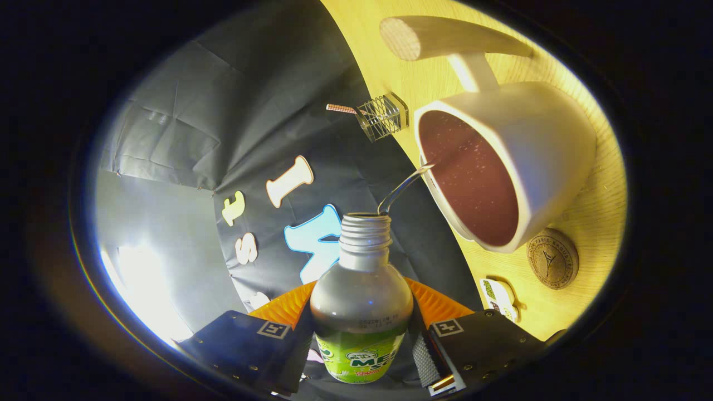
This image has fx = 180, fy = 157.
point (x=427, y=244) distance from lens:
57.3 centimetres.
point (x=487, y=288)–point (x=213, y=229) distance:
155.8 centimetres.
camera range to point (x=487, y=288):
29.6 centimetres.
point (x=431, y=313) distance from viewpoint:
8.2 centimetres.
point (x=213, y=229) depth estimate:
100.7 centimetres.
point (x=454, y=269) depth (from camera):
52.6 centimetres.
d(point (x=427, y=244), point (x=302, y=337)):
56.3 centimetres.
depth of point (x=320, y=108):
74.2 centimetres.
